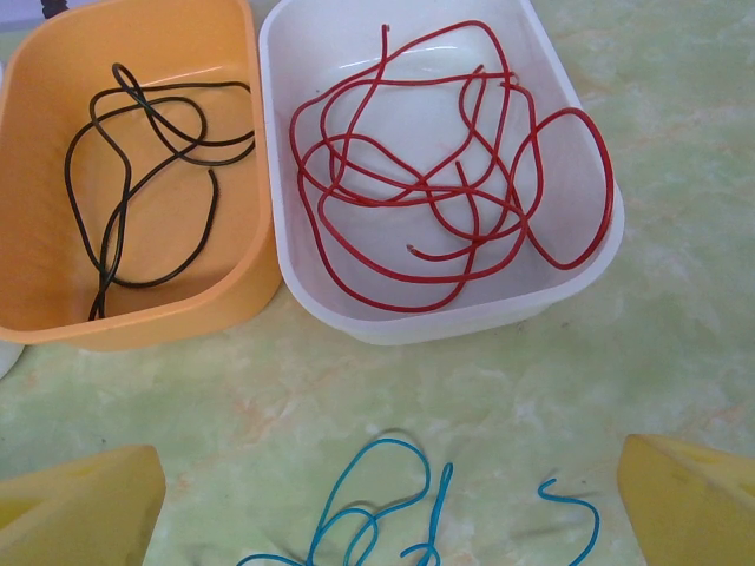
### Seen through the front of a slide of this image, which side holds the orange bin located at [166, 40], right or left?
left

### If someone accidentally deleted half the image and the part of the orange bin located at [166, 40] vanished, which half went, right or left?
left

